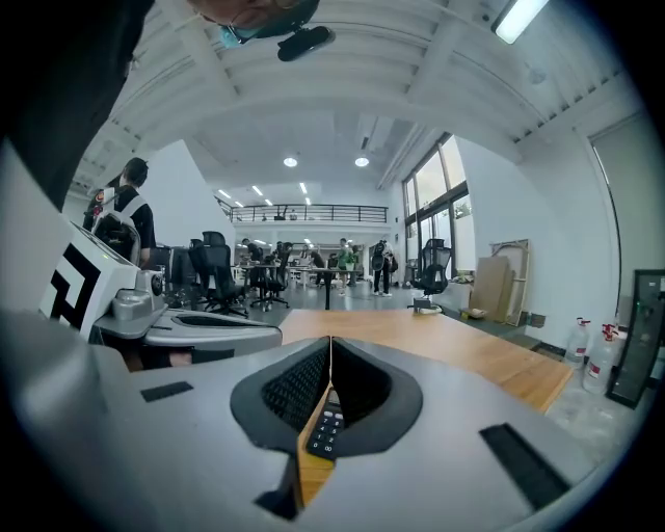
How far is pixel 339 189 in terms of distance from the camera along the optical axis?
22.104 feet

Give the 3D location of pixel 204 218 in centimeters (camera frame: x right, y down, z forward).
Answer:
(-323.0, -110.7, 320.1)

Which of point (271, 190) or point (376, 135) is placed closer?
point (376, 135)

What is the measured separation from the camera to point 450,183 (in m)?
3.211

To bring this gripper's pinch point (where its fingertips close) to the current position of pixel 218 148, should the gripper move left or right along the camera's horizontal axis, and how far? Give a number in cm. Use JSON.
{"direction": "left", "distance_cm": 419.3}

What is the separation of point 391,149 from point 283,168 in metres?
4.336

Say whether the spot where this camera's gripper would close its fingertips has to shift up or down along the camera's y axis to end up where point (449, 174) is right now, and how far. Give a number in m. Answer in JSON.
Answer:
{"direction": "up", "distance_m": 2.355}

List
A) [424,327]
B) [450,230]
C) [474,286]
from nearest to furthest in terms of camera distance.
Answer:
[424,327]
[474,286]
[450,230]

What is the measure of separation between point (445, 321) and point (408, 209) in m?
5.796

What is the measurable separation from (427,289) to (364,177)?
20.151 ft

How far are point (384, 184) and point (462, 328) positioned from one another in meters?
7.011

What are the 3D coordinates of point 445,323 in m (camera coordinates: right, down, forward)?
(0.611, 0.332, 0.722)

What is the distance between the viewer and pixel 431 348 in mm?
495

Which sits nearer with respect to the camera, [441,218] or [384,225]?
[441,218]

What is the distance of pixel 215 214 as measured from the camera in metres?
3.746

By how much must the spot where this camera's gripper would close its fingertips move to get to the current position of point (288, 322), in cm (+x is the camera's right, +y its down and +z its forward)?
(-23.2, 26.4, 68.0)

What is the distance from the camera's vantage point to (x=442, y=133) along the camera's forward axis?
9.956 ft

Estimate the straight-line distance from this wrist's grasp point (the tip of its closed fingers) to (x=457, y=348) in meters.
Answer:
0.657

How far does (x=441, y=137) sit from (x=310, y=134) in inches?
157.60

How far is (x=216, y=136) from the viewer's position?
3708mm

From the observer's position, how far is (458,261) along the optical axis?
311.0 cm

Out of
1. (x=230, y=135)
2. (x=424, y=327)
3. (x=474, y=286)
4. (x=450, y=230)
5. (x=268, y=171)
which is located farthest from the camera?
(x=268, y=171)

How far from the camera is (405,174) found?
5.417m

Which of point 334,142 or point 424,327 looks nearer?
point 424,327

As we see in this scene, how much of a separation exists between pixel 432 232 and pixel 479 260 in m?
2.153

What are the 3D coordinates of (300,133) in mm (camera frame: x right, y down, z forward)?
(-1066, -4234, 4226)

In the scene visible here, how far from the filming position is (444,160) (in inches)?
128.60
